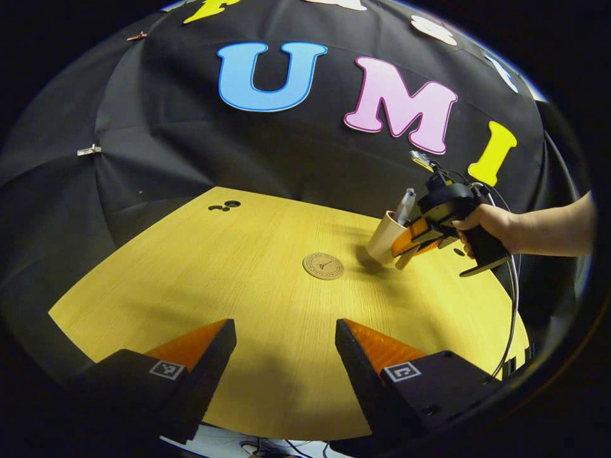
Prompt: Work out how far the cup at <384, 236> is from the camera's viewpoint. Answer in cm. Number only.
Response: 40.3

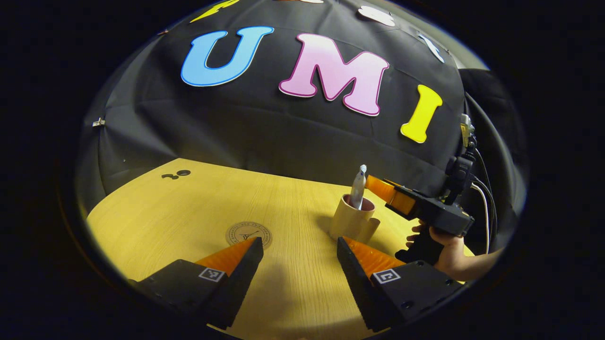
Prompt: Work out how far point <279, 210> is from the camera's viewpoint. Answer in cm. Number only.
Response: 36.3

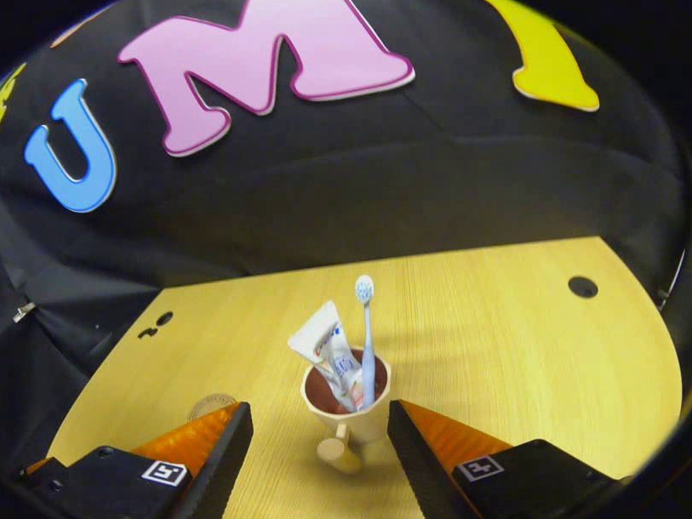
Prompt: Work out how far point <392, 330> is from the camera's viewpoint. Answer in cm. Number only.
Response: 35.9

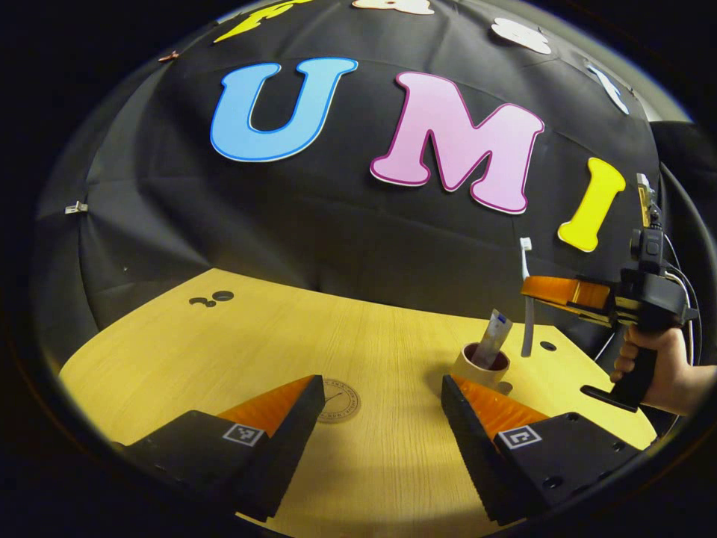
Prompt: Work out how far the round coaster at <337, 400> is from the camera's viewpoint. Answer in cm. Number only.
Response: 28.4

